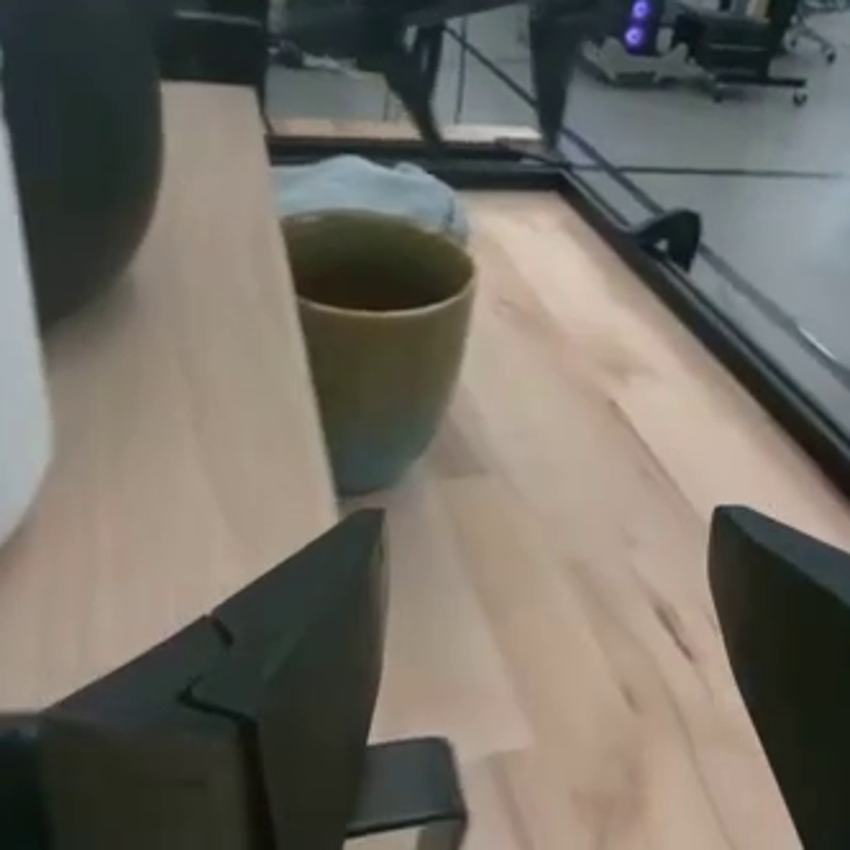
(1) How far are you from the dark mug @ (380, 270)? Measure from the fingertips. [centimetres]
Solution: 31.5
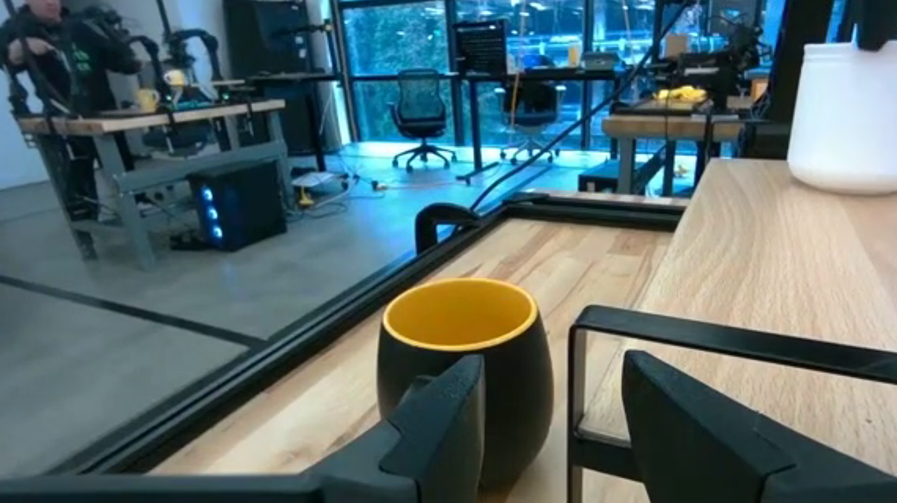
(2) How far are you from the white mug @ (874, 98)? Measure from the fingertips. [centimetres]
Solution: 31.4
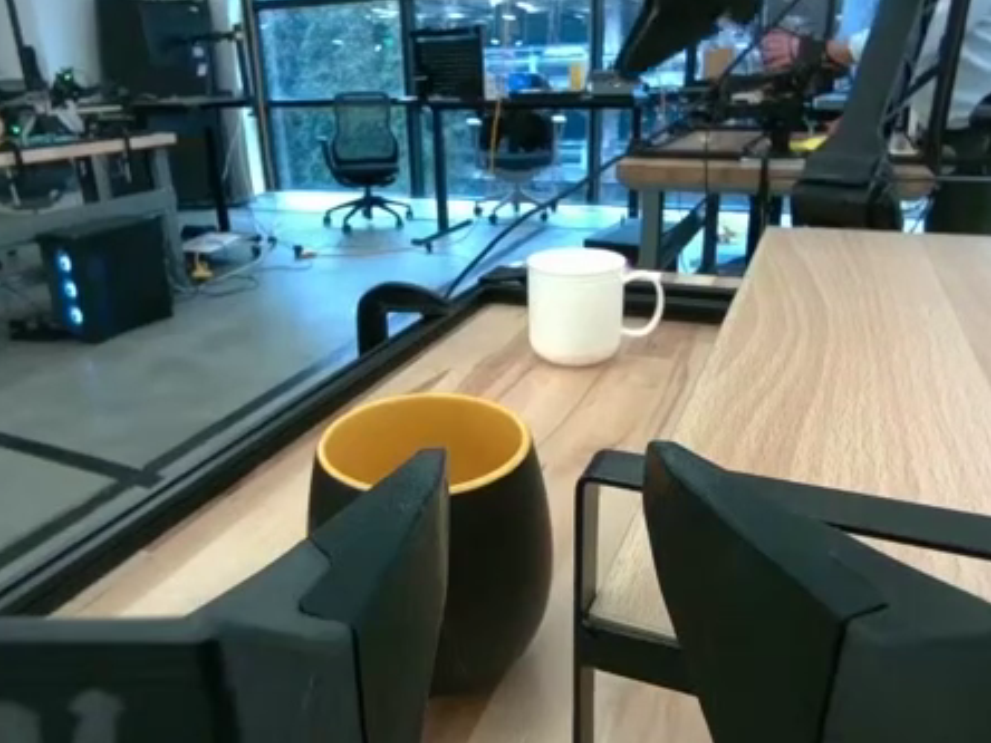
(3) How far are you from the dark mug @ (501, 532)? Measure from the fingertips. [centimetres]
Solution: 17.3
